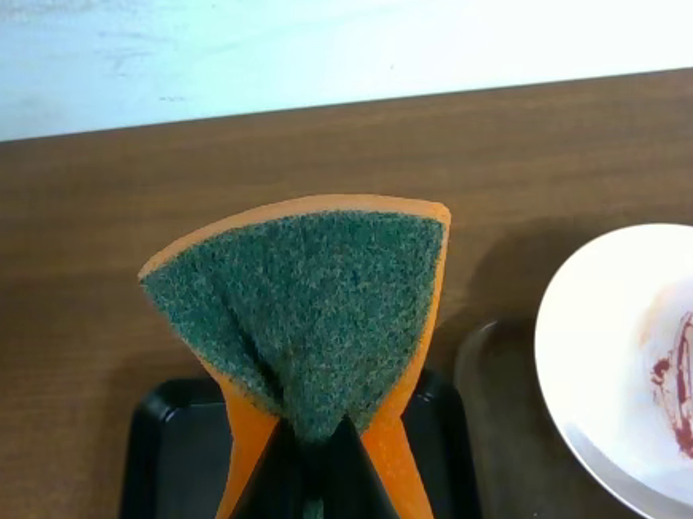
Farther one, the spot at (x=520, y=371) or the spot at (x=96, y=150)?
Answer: The more distant is the spot at (x=96, y=150).
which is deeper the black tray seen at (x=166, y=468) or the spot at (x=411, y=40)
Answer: Probably the spot at (x=411, y=40).
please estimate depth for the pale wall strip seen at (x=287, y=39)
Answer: The depth is 42.0 cm.
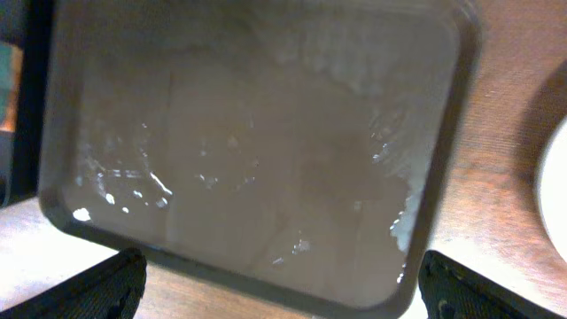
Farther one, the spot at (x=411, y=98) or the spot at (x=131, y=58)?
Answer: The more distant is the spot at (x=131, y=58).
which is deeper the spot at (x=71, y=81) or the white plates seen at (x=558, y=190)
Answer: Probably the spot at (x=71, y=81).
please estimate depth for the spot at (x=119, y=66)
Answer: The depth is 30.7 cm.
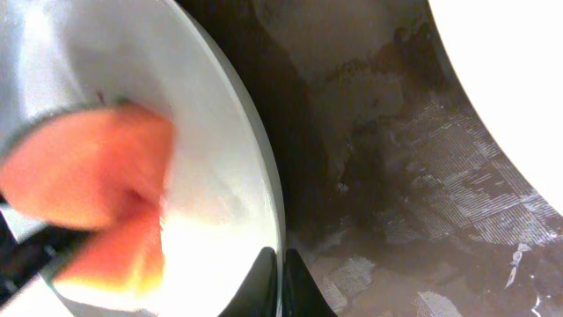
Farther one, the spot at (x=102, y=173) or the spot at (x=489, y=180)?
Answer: The more distant is the spot at (x=102, y=173).
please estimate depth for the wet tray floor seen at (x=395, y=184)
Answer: The depth is 8.7 cm.
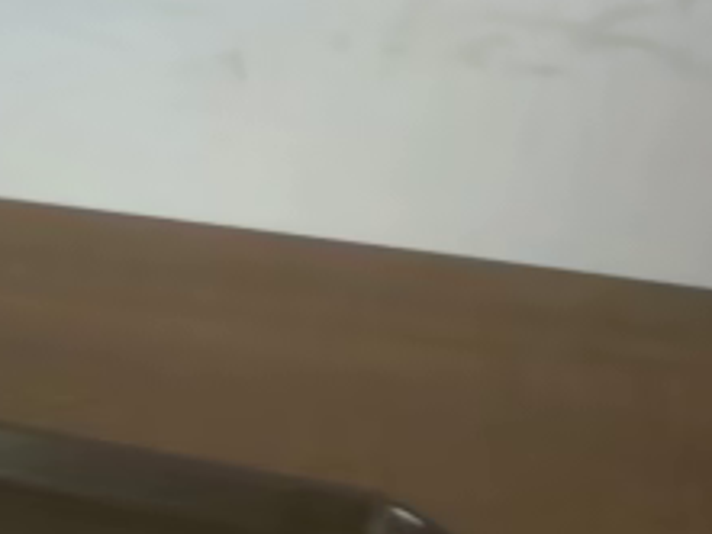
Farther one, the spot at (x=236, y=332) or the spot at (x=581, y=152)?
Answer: The more distant is the spot at (x=581, y=152).
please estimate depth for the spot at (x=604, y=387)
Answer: The depth is 52.5 cm.
